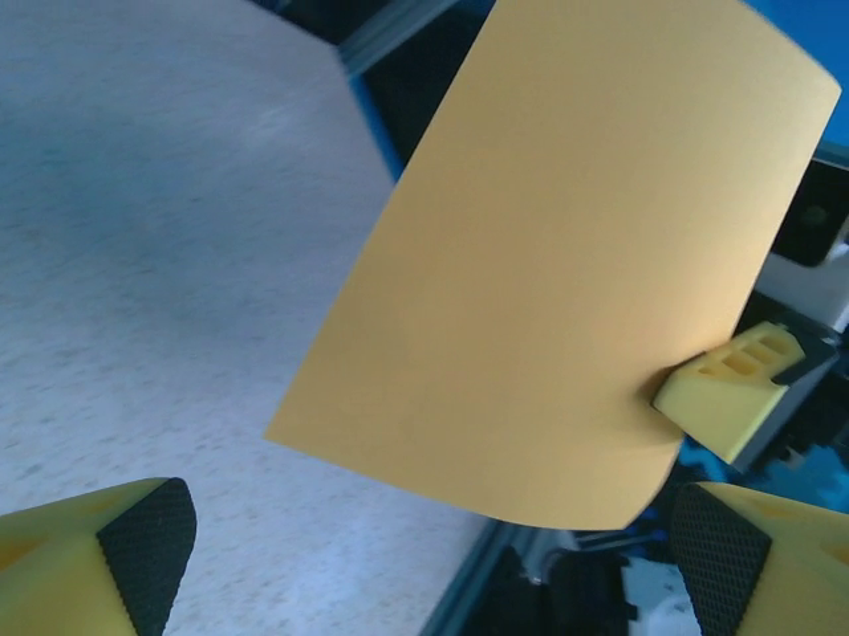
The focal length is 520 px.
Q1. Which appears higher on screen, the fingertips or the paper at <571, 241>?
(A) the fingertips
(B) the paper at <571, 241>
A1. (B)

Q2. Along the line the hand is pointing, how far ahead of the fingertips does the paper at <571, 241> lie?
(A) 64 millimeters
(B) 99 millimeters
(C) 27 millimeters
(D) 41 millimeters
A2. (A)

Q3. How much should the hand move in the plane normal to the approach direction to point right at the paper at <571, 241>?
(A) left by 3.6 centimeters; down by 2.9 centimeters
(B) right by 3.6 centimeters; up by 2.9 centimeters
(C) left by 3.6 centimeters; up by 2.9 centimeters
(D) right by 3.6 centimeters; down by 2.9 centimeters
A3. (B)

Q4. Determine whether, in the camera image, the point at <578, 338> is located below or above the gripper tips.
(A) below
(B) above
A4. (B)

